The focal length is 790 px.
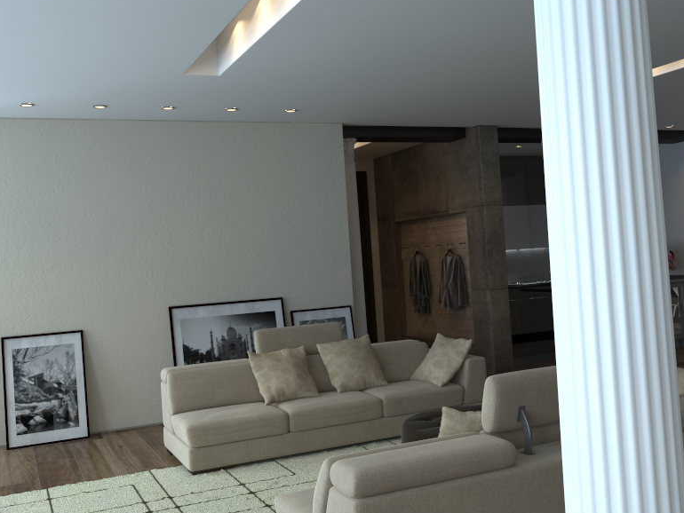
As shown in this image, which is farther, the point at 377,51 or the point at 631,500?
the point at 377,51

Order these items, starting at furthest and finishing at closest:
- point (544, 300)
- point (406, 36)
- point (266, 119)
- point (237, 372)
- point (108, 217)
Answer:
point (544, 300) > point (266, 119) > point (108, 217) > point (237, 372) > point (406, 36)

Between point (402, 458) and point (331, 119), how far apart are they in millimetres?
5728

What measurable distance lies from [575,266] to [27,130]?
718cm

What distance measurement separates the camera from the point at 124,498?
5.28m

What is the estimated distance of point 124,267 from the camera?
7710 mm

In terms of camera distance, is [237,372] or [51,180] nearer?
[237,372]

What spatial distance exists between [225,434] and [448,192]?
208 inches

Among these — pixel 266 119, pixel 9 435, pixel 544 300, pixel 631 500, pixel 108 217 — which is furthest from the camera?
pixel 544 300

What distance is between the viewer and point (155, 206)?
25.7 ft

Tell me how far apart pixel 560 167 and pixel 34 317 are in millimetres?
7039

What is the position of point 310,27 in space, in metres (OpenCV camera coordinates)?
(-0.20, -1.47, 5.01)

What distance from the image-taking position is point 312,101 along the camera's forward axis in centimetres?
739

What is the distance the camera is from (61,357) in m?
7.42

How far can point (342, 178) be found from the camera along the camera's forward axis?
8.65 m

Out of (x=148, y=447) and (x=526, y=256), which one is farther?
(x=526, y=256)

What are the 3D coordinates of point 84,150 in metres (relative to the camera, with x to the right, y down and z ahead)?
(-2.46, -1.02, 7.59)

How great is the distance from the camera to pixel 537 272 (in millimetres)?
13366

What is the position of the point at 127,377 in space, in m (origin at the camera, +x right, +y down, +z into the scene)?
(-2.07, 1.17, 7.70)

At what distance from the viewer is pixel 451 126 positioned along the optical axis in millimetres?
9343

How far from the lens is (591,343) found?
1.10 metres

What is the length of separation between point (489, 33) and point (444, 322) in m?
5.75

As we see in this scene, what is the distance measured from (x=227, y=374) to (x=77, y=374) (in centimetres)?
182
